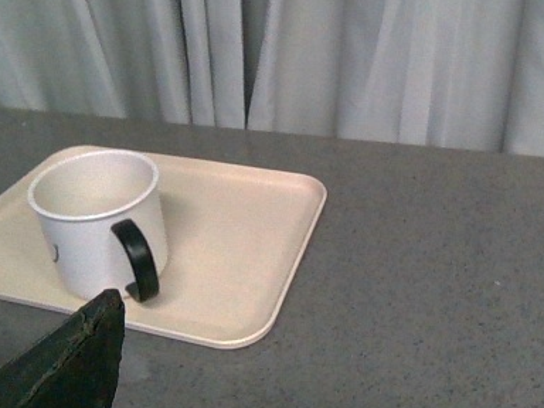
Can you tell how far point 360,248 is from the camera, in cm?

~49.2 cm

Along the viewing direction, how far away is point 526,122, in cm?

~58.1 cm

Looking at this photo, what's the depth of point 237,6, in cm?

~59.9 cm

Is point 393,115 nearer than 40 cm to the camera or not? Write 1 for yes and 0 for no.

0

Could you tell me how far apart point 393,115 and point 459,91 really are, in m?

~0.077 m

